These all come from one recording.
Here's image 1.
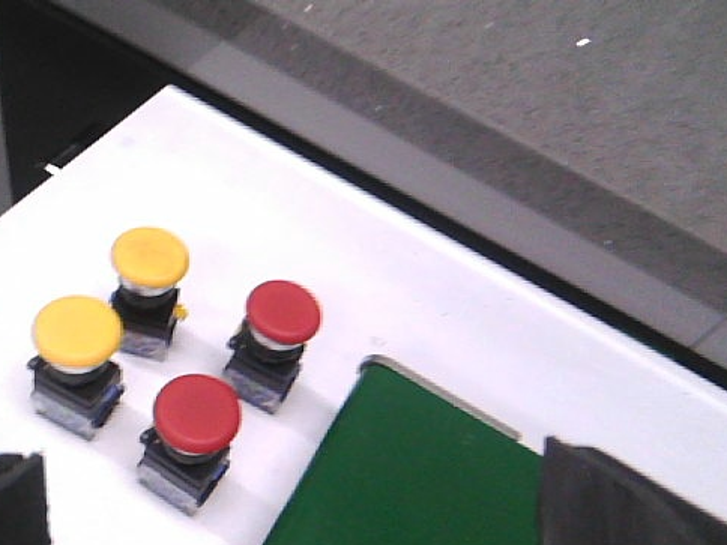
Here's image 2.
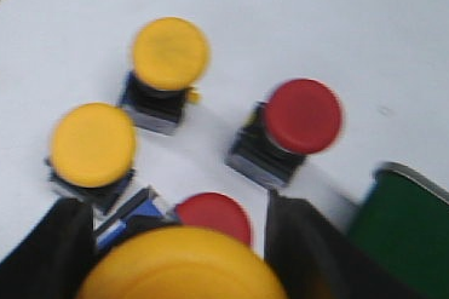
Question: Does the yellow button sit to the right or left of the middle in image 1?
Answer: left

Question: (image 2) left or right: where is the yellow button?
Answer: left

